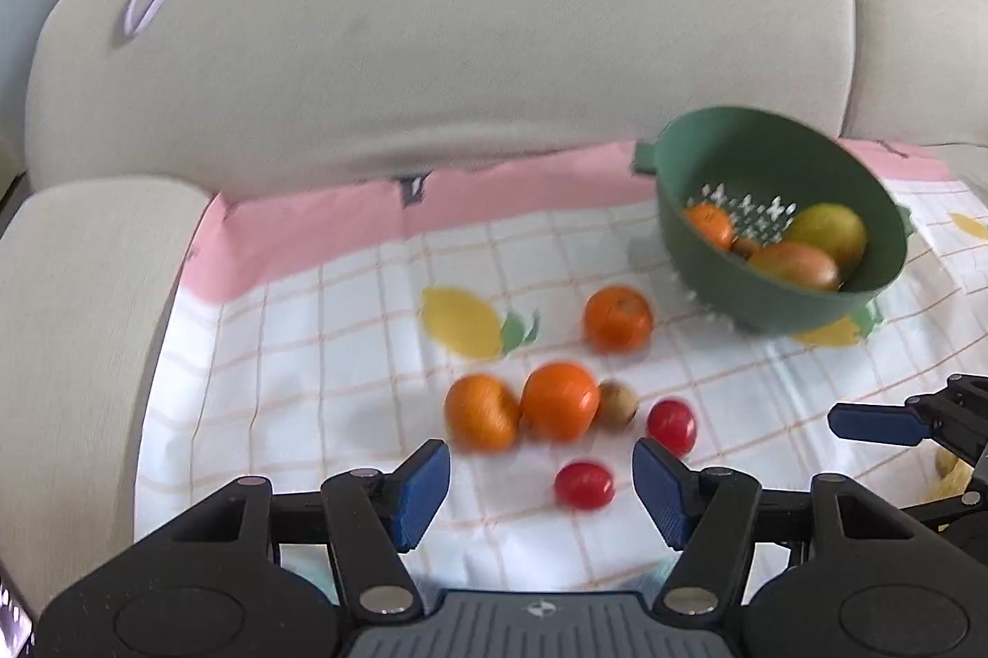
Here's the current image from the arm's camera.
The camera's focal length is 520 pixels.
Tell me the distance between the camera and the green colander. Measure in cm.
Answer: 40.4 cm
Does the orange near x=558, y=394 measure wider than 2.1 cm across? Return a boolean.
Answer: true
